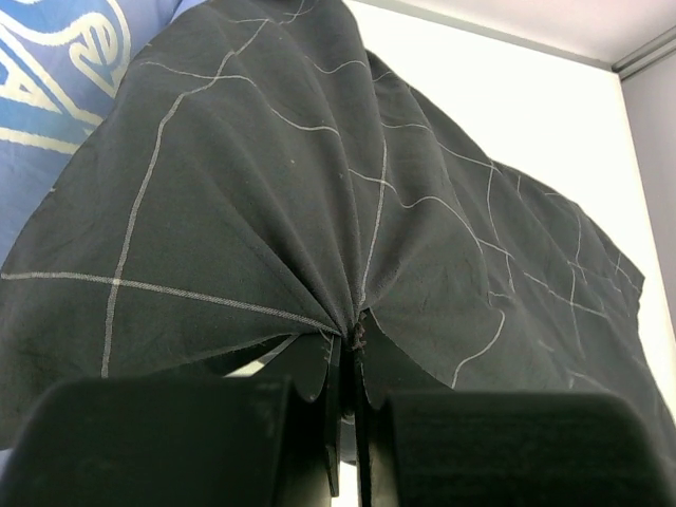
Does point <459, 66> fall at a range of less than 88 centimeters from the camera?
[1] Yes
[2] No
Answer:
1
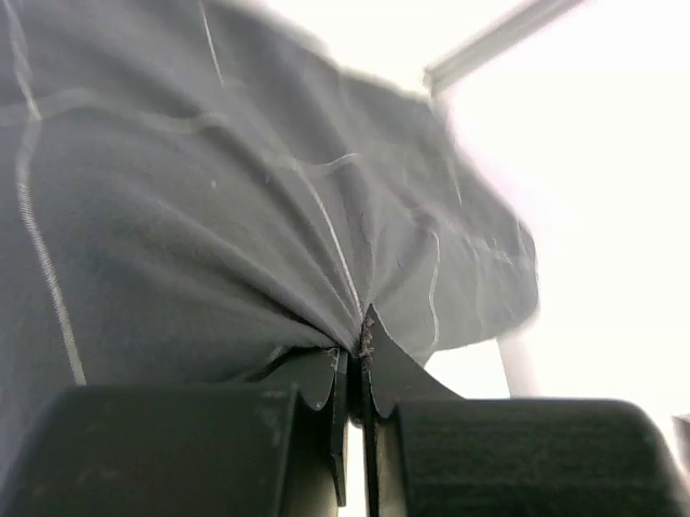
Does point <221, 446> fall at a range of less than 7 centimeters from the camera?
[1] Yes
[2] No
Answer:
1
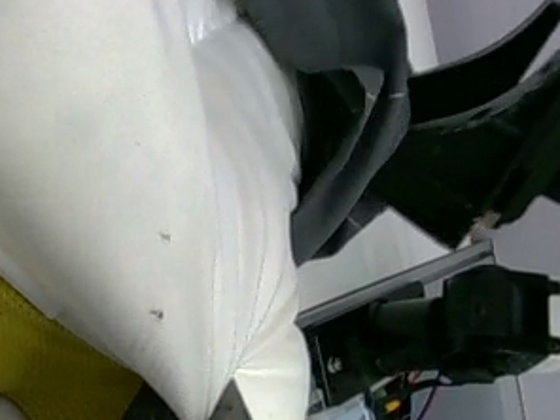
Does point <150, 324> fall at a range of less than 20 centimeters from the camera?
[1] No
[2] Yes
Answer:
2
